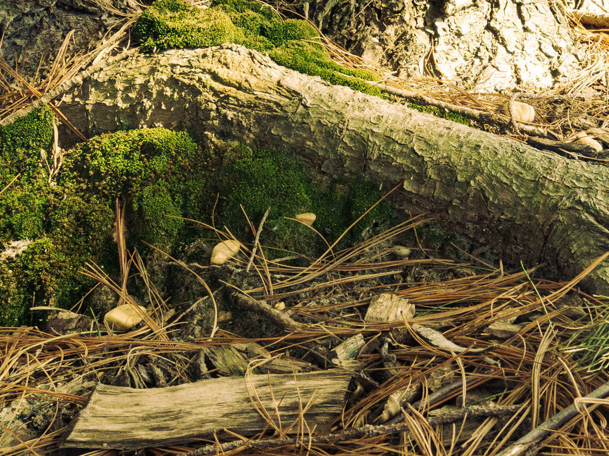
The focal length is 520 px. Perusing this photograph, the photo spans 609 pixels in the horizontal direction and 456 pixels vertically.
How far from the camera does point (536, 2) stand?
12.0 ft

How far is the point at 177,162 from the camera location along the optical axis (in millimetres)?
2536

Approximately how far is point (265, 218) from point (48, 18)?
5.53ft

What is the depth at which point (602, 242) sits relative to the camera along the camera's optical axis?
2144mm

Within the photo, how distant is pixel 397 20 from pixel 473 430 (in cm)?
257

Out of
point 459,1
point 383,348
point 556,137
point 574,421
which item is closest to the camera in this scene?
point 574,421

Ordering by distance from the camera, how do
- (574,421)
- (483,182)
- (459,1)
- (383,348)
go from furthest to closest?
1. (459,1)
2. (483,182)
3. (383,348)
4. (574,421)

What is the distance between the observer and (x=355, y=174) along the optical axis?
248 centimetres

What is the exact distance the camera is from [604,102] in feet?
10.8

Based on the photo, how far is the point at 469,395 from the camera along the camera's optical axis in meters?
1.81

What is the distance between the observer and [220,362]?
2.02 metres

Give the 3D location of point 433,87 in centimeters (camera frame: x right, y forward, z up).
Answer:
(82, 326, 89)

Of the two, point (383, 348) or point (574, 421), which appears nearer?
point (574, 421)

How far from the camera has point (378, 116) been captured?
2466 mm

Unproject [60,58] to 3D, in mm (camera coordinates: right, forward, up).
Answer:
(-1348, 2832, 936)

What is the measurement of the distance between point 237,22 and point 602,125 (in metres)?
2.21

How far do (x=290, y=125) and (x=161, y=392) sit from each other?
4.31 ft

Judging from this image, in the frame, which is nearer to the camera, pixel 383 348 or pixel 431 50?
pixel 383 348

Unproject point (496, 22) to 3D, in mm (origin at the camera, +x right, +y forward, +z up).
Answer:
(1319, 3517, 1414)

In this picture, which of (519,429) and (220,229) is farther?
(220,229)

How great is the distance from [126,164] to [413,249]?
144 cm

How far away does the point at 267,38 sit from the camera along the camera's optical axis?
3.00 meters

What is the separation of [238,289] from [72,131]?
50.8 inches
